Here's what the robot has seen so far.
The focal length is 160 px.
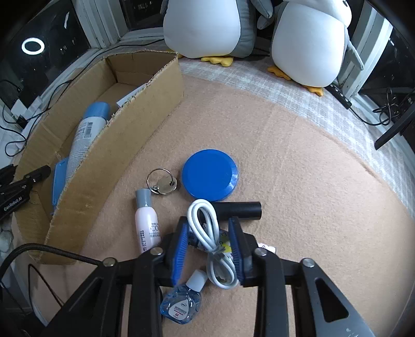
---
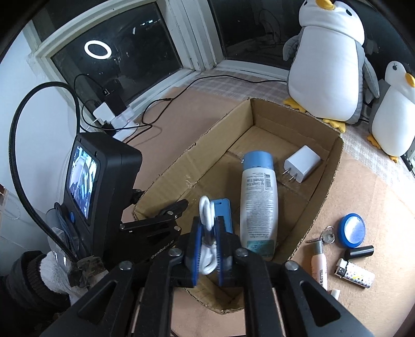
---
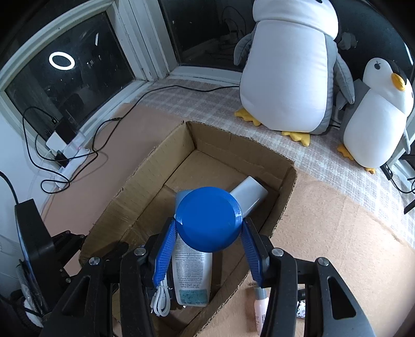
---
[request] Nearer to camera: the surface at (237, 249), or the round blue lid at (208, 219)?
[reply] the round blue lid at (208, 219)
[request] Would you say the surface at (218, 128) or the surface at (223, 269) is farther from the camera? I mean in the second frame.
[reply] the surface at (218, 128)
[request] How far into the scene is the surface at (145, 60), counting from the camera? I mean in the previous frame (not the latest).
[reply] about 38.0 cm
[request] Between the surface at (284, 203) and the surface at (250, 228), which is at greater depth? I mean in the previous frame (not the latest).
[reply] the surface at (284, 203)
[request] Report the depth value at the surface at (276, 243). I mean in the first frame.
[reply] about 12.9 cm
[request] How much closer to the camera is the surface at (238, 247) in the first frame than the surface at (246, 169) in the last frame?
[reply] 13.9 cm
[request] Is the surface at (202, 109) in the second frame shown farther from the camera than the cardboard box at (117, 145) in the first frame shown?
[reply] yes
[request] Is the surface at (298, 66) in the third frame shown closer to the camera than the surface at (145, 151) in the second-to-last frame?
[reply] yes
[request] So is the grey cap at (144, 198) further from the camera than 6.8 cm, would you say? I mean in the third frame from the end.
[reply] yes
